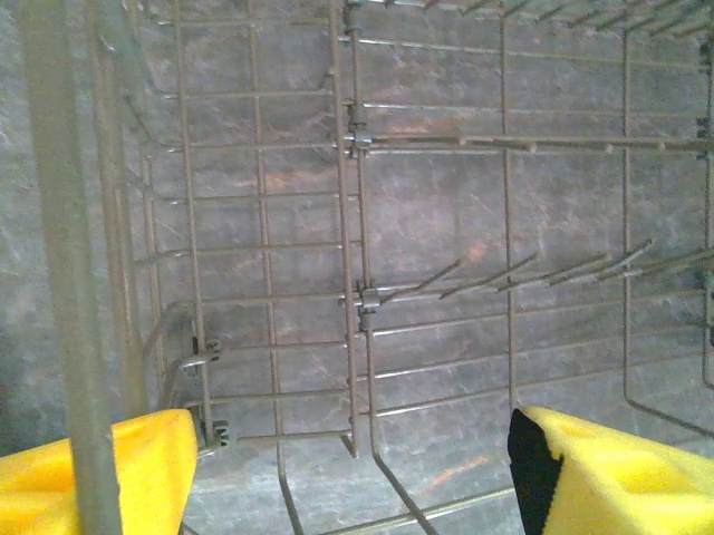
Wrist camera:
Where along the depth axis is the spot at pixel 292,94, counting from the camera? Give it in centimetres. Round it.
Roughly 29cm.
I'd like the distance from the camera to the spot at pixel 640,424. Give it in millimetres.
Roughly 401mm.
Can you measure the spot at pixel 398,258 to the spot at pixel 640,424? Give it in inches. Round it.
Roughly 11in.
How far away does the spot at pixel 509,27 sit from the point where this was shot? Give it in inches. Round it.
Roughly 13in.
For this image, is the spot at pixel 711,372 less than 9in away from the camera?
No.
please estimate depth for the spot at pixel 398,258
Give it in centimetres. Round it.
Roughly 32cm.
